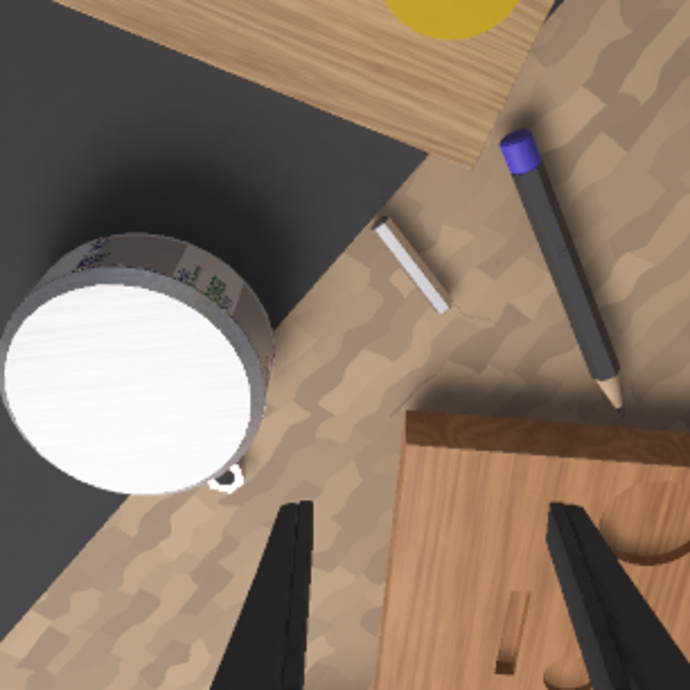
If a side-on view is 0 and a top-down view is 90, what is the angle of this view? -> Around 60°
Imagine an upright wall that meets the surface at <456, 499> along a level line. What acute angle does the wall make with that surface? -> Around 90°
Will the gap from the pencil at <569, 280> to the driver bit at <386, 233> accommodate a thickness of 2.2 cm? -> Yes
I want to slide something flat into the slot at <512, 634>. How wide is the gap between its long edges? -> Around 0.8 cm
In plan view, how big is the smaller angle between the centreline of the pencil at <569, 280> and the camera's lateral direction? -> Around 65°
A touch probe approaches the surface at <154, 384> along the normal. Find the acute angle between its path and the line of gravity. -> Around 0°
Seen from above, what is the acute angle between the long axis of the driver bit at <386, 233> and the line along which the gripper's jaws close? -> Around 53°
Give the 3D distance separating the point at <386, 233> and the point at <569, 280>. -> Around 6.1 cm
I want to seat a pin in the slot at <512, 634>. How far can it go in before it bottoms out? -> Around 0.6 cm
